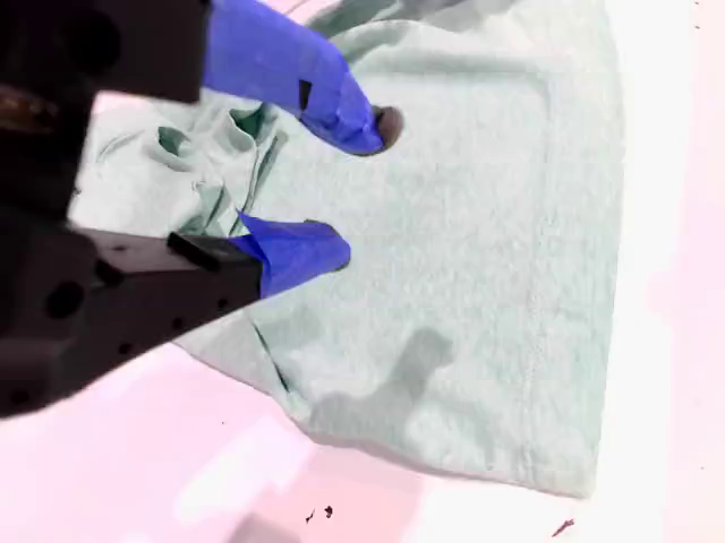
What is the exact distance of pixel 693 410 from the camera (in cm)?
9.9

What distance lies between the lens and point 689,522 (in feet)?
0.308

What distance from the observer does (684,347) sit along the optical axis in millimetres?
103

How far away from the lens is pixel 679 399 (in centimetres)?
10.1

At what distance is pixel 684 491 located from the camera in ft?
0.314

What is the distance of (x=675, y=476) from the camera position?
0.097 metres
